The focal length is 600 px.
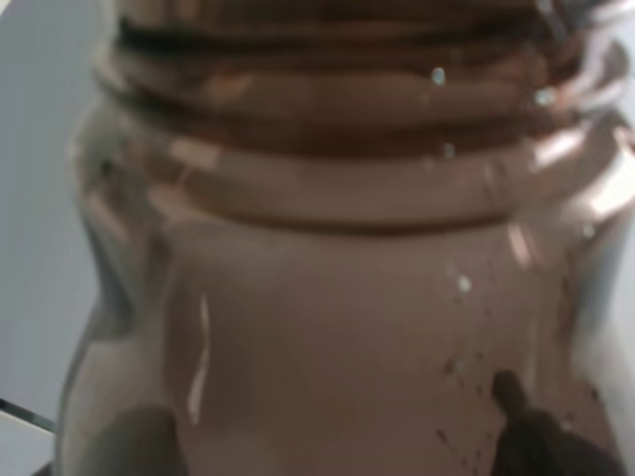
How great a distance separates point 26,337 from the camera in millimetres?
362
